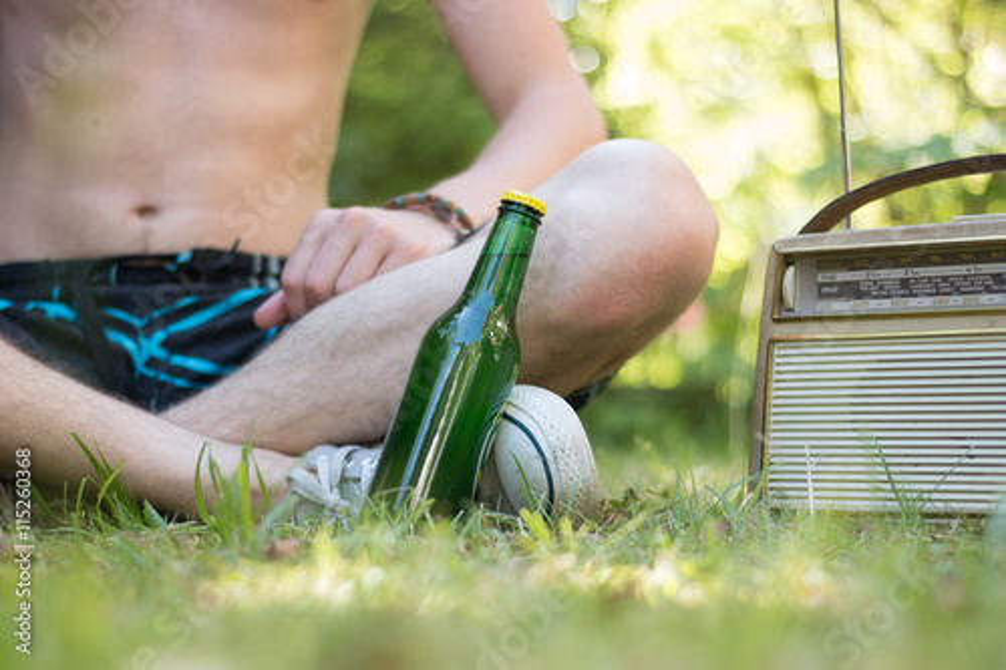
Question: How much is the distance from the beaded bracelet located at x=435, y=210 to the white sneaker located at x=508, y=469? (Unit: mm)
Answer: They're about 274 mm apart.

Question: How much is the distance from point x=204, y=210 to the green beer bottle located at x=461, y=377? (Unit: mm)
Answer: They're about 389 mm apart.

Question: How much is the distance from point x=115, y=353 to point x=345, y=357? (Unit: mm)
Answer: They're about 187 mm apart.

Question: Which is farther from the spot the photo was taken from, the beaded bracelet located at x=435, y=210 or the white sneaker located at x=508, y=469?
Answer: The beaded bracelet is more distant.

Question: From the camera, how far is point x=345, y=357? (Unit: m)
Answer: Point x=345, y=357 sits about 1.013 m away.

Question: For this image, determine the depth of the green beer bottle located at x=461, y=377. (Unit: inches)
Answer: The depth is 33.6 in.

